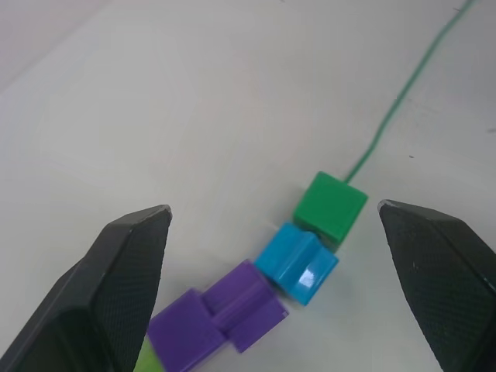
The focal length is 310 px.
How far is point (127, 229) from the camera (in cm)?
7.3
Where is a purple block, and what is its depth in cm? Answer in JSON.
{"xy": [245, 308], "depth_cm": 14.6}
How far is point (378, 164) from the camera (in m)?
0.198
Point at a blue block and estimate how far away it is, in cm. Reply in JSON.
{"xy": [295, 260], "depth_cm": 15.1}
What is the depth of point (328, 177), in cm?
16.1
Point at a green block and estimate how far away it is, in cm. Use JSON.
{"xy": [329, 207], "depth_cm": 15.6}
